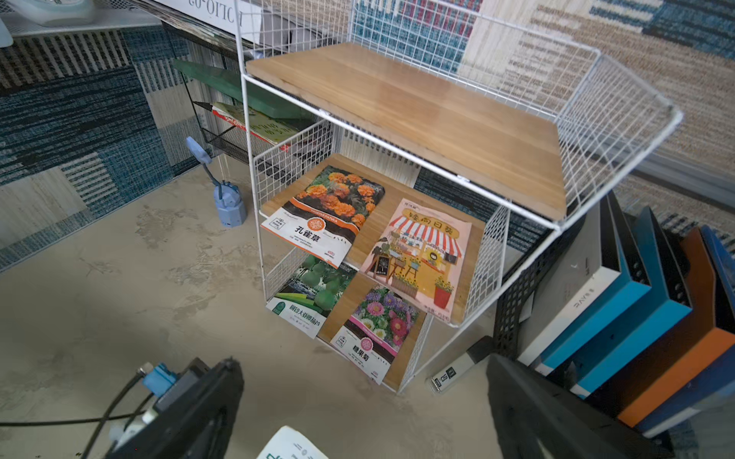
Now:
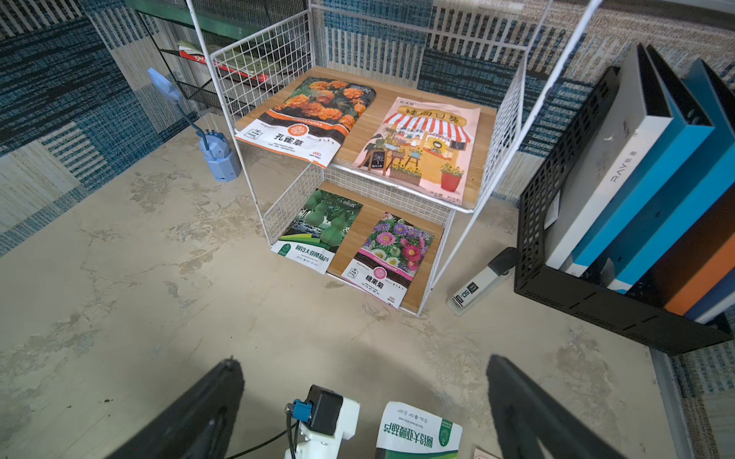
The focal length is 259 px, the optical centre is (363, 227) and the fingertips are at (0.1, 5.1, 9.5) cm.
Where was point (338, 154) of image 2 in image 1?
[349, 254]
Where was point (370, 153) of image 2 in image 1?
[376, 257]
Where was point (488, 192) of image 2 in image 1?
[473, 316]
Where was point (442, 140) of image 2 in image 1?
[438, 252]
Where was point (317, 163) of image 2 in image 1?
[331, 263]
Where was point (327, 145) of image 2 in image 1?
[340, 244]
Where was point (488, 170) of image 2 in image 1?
[474, 294]
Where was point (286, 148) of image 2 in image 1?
[305, 243]
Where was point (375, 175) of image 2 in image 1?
[379, 281]
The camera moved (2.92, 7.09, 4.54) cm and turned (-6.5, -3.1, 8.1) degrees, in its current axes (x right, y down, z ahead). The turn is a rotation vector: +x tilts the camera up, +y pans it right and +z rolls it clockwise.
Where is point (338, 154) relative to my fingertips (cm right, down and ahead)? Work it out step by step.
Match in image 1: (349, 254)
Lens distortion: small, but non-square pixels can throw off triangulation
Depth ≈ 28.7 cm
Right of the camera ≈ -2.7 cm
Down from the camera ≈ -7.5 cm
From the fingertips = (right, down, depth) − fingertips = (-2.7, -7.5, 28.7) − (0.1, 5.1, 9.5) = (-2.8, -12.6, 19.2) cm
If I closed now, would that point be between the fingertips? no
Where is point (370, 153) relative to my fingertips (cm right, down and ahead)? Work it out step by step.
Match in image 1: (376, 257)
Lens distortion: small, but non-square pixels can throw off triangulation
Depth ≈ 28.5 cm
Right of the camera ≈ 0.8 cm
Down from the camera ≈ -7.6 cm
From the fingertips = (right, down, depth) − fingertips = (0.8, -7.6, 28.5) − (0.1, 5.1, 9.5) = (0.7, -12.7, 19.0) cm
If I closed now, would that point be between the fingertips? no
